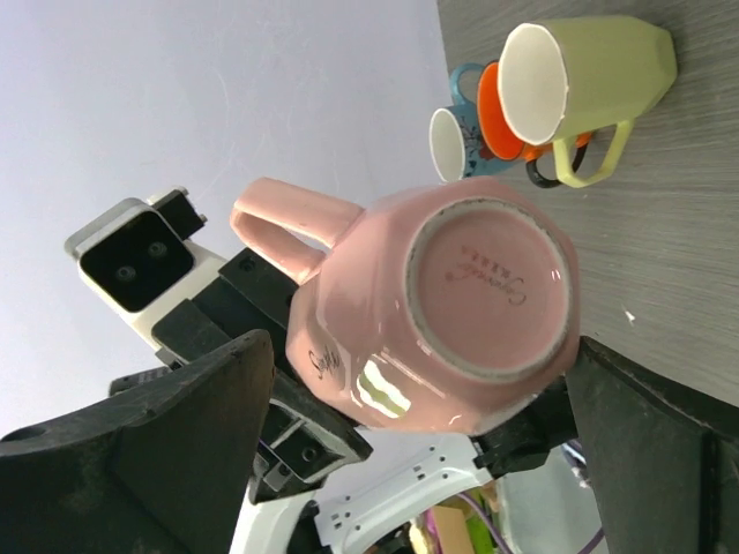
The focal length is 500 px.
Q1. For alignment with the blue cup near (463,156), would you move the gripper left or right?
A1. The blue cup near (463,156)? right.

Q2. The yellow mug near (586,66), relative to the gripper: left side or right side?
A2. Right!

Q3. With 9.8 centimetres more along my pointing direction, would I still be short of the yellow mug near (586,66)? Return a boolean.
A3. true

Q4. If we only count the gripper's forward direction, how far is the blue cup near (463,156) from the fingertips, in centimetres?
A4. Something like 33.7 centimetres.

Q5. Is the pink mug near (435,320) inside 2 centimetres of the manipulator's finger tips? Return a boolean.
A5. false

